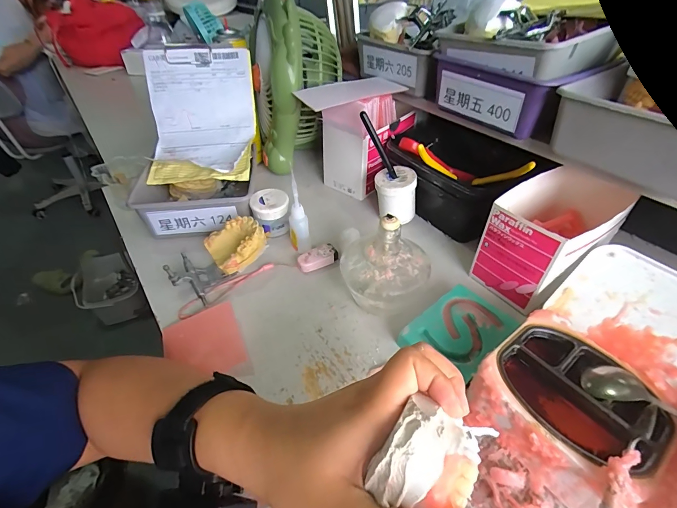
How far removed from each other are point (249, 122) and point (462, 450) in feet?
1.613

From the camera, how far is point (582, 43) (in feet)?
1.206

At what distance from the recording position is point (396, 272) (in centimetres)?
34.0

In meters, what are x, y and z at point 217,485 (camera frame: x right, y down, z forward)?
(-0.080, 0.153, 0.229)

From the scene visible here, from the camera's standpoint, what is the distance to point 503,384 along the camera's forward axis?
0.263 m

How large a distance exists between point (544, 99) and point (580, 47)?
0.063 metres

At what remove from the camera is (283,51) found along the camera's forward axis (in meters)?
0.499

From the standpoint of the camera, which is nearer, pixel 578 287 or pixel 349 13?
pixel 578 287

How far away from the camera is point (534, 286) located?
1.189 ft

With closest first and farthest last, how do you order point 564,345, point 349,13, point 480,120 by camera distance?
point 564,345 → point 480,120 → point 349,13

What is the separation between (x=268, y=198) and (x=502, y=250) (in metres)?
0.291

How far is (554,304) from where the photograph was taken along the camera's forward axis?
34.8cm

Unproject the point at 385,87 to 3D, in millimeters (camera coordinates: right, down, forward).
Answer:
(76, -272, 562)

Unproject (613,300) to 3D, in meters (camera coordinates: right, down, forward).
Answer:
(0.266, 0.045, 0.333)

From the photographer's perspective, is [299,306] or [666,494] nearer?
[666,494]

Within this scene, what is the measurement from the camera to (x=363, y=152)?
1.666 feet

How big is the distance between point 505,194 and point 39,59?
1.696 metres

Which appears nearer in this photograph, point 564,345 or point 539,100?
point 564,345

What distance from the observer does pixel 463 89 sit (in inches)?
17.55

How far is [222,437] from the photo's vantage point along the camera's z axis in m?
0.207

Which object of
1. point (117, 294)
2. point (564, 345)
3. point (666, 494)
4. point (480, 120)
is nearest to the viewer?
point (666, 494)

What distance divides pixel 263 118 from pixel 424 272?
16.94 inches
